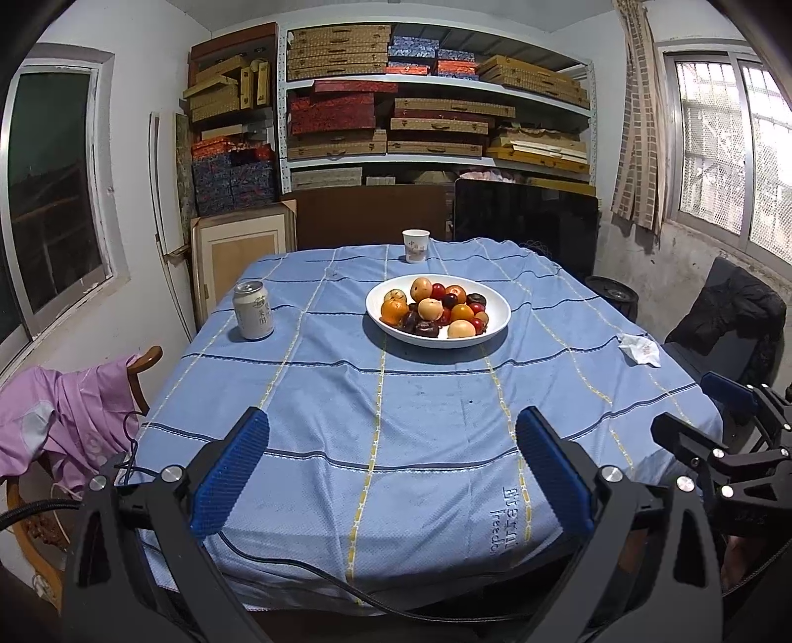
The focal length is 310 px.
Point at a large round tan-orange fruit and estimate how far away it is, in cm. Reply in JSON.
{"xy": [460, 329], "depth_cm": 45.0}
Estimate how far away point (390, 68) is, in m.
1.190
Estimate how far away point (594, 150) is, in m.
1.464
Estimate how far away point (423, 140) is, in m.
1.429
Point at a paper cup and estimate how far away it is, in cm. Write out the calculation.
Pixel: (416, 240)
Edges: (416, 229), (416, 263)
Size in pixels = 263 - 229 = 34 px
True size: about 9.2 cm
Distance from the camera = focal length * true size / size in pixels = 310 * 9.2 / 34 = 83.9 cm
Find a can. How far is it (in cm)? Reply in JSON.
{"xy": [251, 298], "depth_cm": 46.2}
